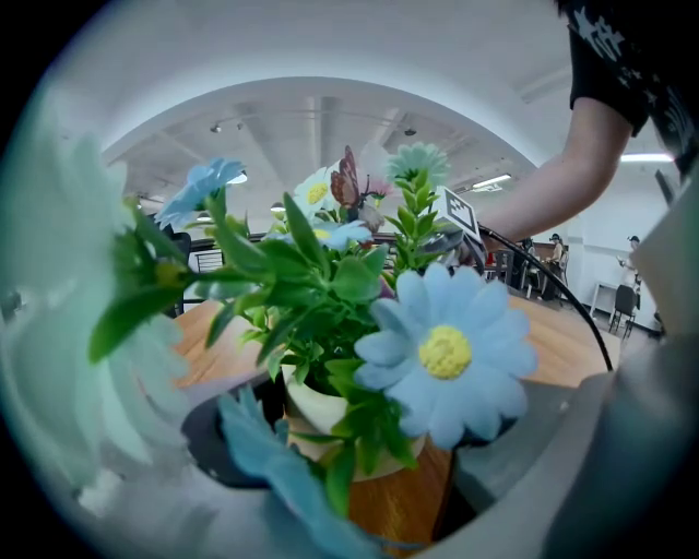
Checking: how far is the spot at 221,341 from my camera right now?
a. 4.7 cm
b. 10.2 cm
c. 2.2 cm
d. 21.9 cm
d
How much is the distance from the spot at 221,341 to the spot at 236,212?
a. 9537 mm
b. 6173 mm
b
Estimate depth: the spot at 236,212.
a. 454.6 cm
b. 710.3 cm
a
